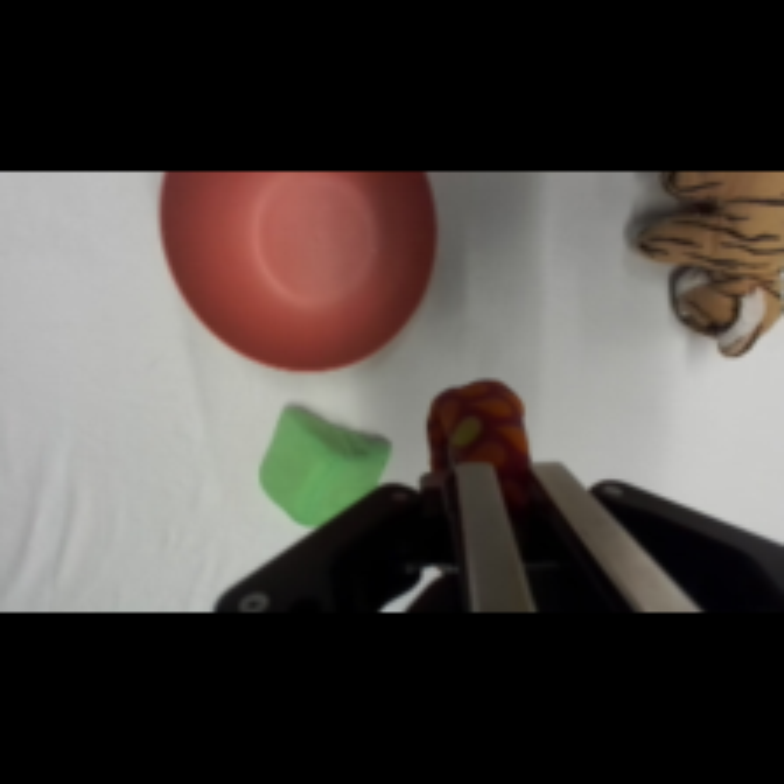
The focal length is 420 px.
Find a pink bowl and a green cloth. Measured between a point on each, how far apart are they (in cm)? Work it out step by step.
Pink bowl: at (295, 271), depth: about 32.2 cm
Green cloth: at (313, 470), depth: about 32.3 cm
Offset in the image plane: about 15.3 cm
Depth offset = 32.3 - 32.2 = 0.1 cm
Straight-line distance = sqrt(offset in the image plane^2 + depth offset^2) = sqrt(15.3^2 + 0.1^2) = 15.3 cm
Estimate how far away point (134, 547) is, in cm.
40.3
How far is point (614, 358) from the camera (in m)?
0.335
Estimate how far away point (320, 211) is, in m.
0.309
